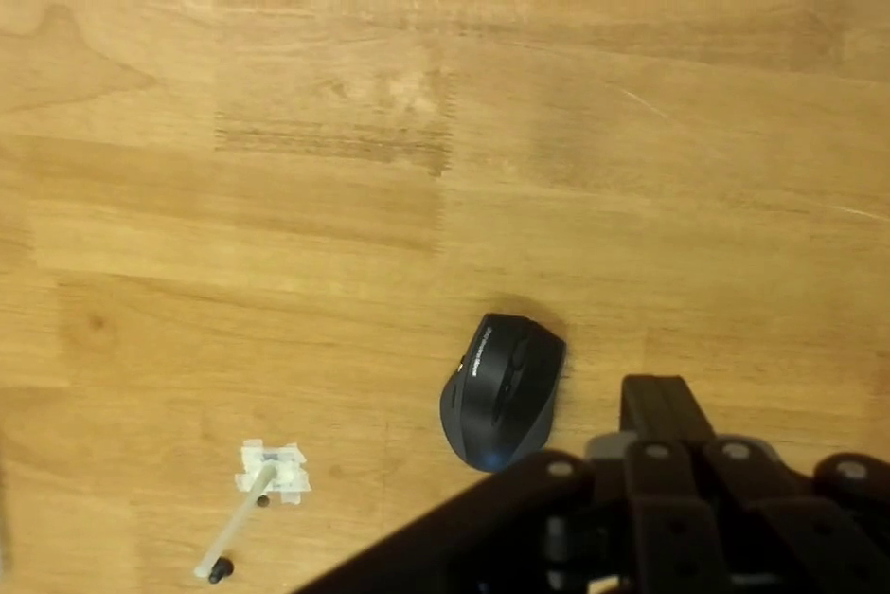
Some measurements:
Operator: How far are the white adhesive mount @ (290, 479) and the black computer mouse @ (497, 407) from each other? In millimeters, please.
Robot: roughly 158 millimeters
